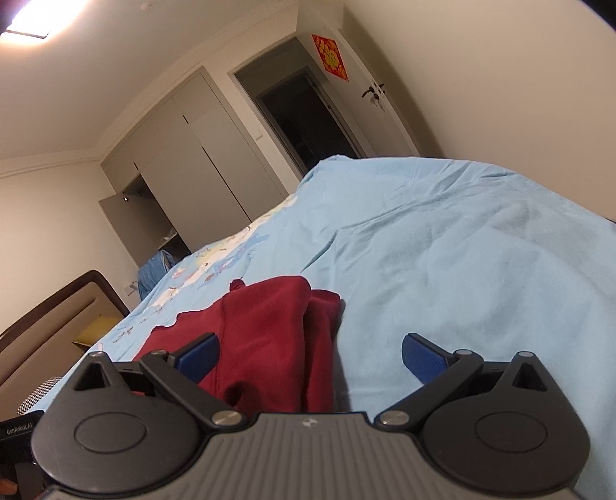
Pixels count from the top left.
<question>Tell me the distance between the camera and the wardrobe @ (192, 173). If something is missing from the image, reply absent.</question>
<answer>Looks like 9.0 ft.</answer>
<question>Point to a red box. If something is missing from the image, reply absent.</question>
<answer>absent</answer>
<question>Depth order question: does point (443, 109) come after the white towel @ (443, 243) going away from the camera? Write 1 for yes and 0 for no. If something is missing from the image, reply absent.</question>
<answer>absent</answer>
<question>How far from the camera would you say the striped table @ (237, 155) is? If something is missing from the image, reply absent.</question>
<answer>absent</answer>
